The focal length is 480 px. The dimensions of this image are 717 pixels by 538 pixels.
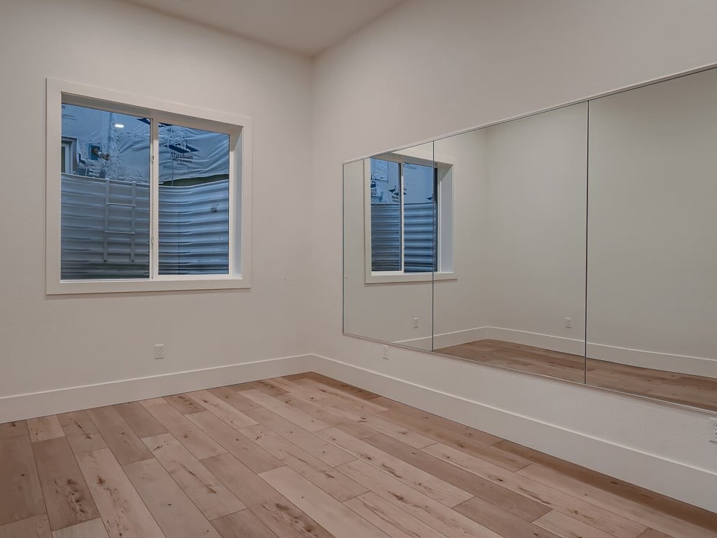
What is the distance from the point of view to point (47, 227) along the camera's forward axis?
10.8ft

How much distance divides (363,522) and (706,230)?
192 cm

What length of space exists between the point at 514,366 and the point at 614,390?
23.0 inches

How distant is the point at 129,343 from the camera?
367 cm

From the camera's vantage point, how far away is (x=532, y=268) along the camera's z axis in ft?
9.03

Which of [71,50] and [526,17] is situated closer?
[526,17]

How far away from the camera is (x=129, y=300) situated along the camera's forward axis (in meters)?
3.67

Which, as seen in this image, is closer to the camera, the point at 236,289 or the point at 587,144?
the point at 587,144

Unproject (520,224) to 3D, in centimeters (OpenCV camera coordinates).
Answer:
(96, -26, 281)

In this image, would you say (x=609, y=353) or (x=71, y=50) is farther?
(x=71, y=50)

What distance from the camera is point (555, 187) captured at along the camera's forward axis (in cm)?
262

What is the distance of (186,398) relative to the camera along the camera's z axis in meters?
3.78

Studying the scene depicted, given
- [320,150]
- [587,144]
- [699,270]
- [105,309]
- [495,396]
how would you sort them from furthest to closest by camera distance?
[320,150], [105,309], [495,396], [587,144], [699,270]

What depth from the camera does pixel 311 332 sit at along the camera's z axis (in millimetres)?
4633

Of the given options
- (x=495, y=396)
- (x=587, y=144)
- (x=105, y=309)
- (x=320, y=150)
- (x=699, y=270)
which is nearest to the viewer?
(x=699, y=270)

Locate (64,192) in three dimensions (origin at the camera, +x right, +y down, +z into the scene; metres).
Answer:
(-2.16, -0.57, 3.56)

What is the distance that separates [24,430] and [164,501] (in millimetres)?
1517

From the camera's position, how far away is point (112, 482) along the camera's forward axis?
2360 mm

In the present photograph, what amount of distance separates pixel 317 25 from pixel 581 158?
2545mm

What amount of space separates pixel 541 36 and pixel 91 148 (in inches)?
128

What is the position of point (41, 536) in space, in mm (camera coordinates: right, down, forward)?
(-1228, 1038, 1909)

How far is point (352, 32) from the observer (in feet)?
13.4

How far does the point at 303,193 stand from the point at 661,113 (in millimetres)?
3101
